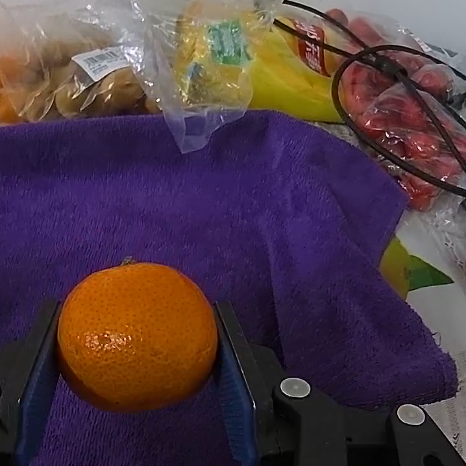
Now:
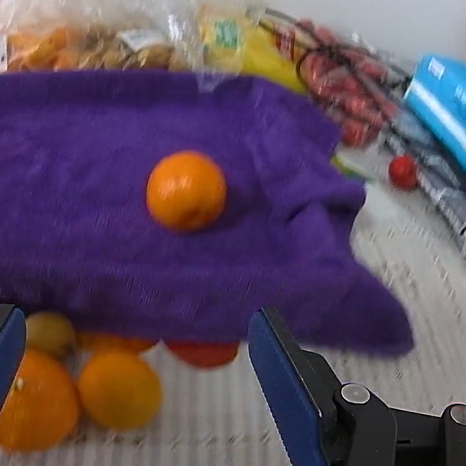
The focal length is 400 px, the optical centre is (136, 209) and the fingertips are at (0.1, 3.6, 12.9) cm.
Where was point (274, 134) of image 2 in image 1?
[304, 217]
